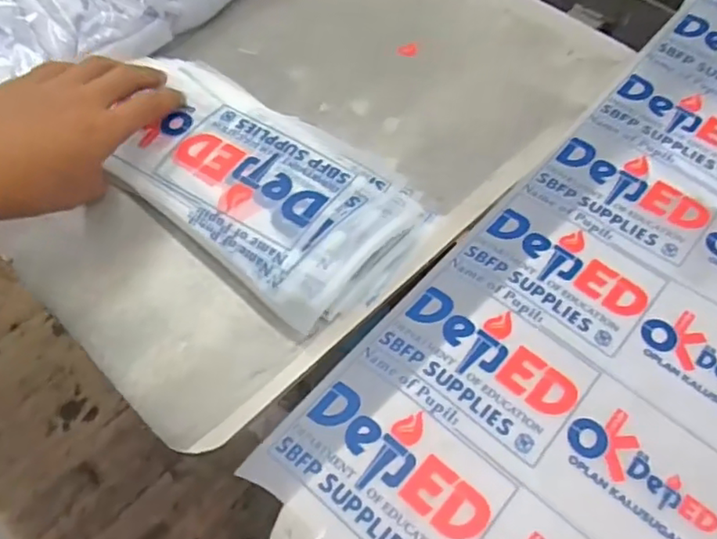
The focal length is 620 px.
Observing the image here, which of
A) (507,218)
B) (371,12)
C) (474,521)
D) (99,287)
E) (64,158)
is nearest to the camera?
(474,521)

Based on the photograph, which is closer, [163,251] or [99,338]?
[99,338]

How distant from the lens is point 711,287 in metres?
0.452

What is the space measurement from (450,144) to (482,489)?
285 mm

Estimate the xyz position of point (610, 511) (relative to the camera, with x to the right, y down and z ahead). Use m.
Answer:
(0.148, 0.142, 0.363)

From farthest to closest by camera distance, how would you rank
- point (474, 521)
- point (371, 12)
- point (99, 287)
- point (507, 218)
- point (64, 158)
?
point (371, 12) > point (507, 218) > point (99, 287) > point (64, 158) > point (474, 521)

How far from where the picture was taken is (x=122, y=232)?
460mm

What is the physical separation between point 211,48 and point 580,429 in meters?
0.456

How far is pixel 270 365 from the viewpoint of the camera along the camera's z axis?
0.408 m

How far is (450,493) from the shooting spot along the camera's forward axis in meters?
0.364

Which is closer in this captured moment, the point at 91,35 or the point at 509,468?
the point at 509,468

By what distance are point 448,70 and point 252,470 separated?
0.394 metres

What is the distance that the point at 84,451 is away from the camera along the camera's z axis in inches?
45.12

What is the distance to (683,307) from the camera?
44.2cm

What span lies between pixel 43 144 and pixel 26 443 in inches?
38.32

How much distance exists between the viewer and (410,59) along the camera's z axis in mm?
586

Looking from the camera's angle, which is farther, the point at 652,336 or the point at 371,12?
the point at 371,12

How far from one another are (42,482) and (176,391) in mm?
900

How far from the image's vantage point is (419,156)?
516mm

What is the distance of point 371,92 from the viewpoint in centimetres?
56.4

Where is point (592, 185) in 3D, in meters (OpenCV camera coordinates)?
(0.190, -0.069, 0.504)

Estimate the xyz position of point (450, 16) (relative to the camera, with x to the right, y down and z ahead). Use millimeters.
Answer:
(92, -251, 616)

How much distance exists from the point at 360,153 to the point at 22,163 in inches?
9.42
